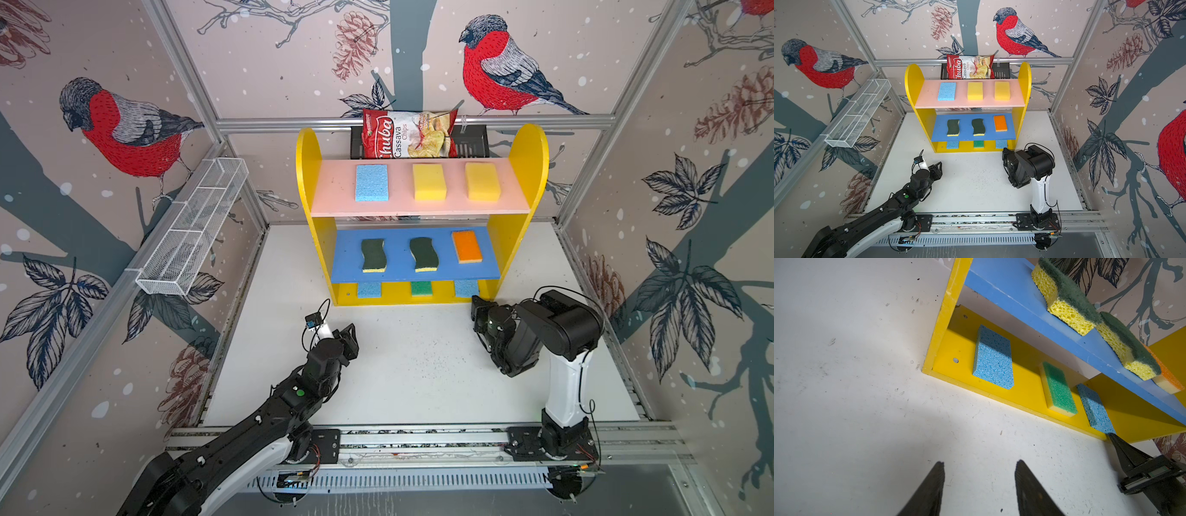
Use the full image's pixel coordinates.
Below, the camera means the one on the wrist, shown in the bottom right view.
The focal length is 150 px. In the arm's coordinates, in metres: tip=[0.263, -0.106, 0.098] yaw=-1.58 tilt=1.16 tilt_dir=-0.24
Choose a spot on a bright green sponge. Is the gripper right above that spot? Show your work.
Bright green sponge: pixel (1060, 389)
Where the gripper would land: (938, 480)
Gap right in the picture ≈ 0.236 m
Gap up in the picture ≈ 0.163 m
Picture right, in the arm's axes = (cos(yaw), sin(yaw)) = (cos(-1.58), sin(-1.58)) = (-0.009, -1.000)
Picture up, in the arm's axes = (-sin(yaw), cos(yaw)) = (1.000, -0.009)
Move = gap right × picture right + gap up × picture up = 0.236 × (-0.009, -1.000) + 0.163 × (1.000, -0.009) = (0.161, -0.237) m
New position = tip + move = (0.263, -0.106) + (0.161, -0.237) = (0.424, -0.343) m
Length of the move = √(0.161² + (-0.237)²) = 0.287 m
Lined up (within 0.02 m)? 0.287 ≥ 0.02, so no
